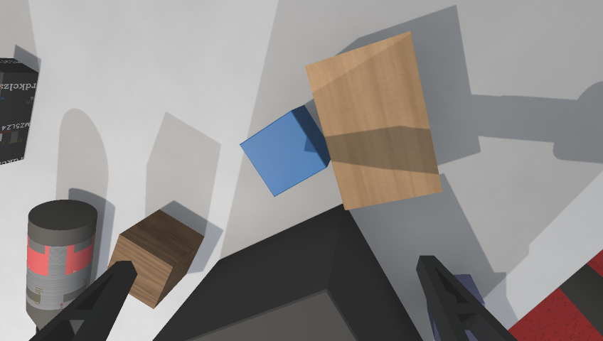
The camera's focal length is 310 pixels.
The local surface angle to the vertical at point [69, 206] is 0 deg.
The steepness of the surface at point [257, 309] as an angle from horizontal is 90 deg.
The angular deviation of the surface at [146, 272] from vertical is 90 deg.
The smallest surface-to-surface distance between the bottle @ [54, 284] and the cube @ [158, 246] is 0.036 meters.
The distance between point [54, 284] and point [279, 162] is 0.220 meters.
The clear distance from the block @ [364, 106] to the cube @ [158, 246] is 0.127 meters.
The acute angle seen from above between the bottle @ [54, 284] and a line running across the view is 71 deg.
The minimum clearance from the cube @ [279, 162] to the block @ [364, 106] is 0.004 meters.
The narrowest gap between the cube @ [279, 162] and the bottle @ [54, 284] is 0.158 meters.
